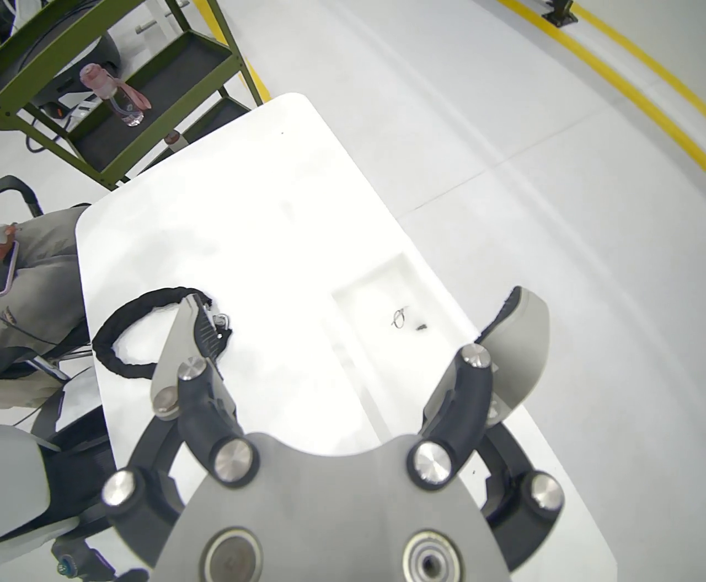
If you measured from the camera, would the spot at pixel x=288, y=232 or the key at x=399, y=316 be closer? the key at x=399, y=316
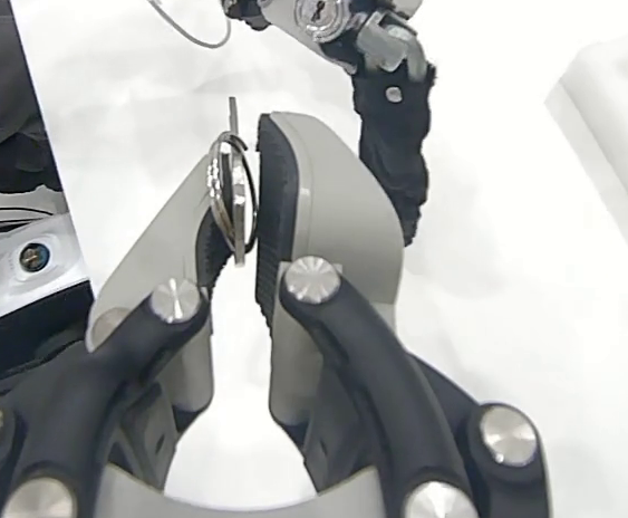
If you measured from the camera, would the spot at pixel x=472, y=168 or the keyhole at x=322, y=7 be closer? the keyhole at x=322, y=7
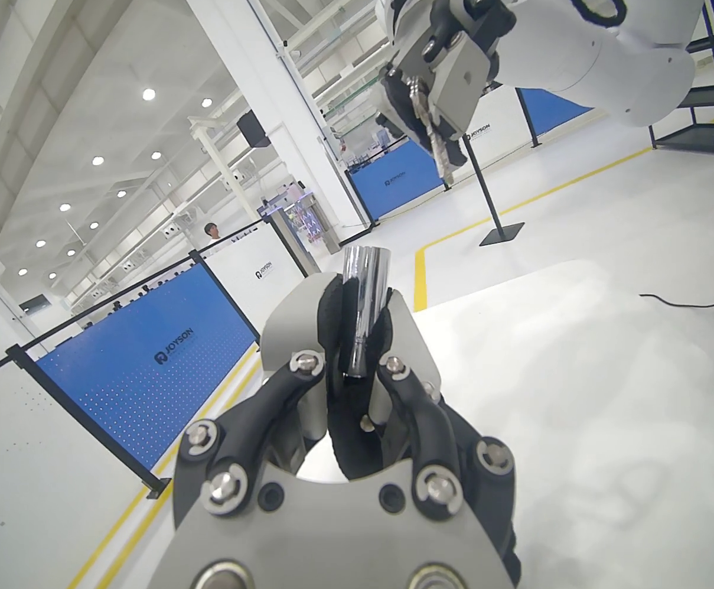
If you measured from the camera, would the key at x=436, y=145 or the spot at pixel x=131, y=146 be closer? the key at x=436, y=145
